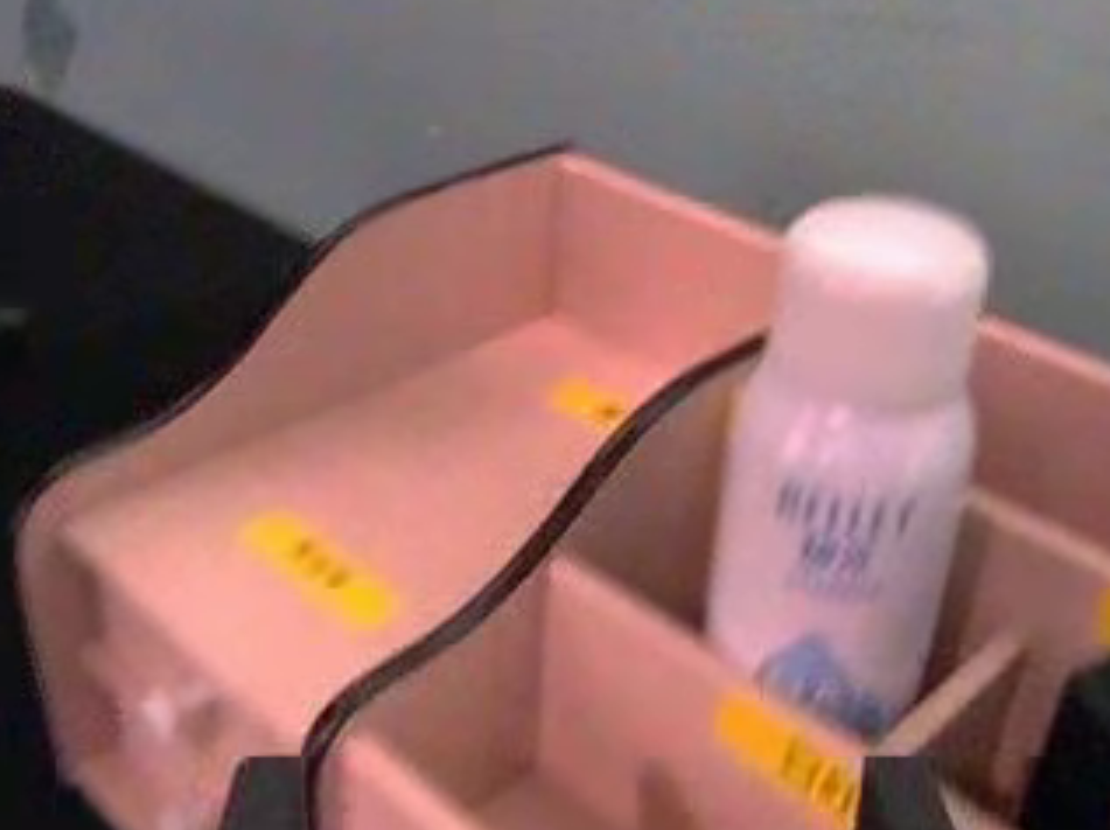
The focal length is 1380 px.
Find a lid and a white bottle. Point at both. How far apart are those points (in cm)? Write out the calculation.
Lid: at (880, 302), depth ≈ 23.0 cm
White bottle: at (856, 425), depth ≈ 24.0 cm
Difference in the image plane ≈ 2.1 cm
Depth difference = 24.0 - 23.0 = 1.0 cm
Total distance = √(difference in the image plane² + depth difference²) = √(2.1² + 1.0²) = 2.3 cm
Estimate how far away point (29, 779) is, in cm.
37.6
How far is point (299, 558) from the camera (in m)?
0.329
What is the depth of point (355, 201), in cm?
65.6
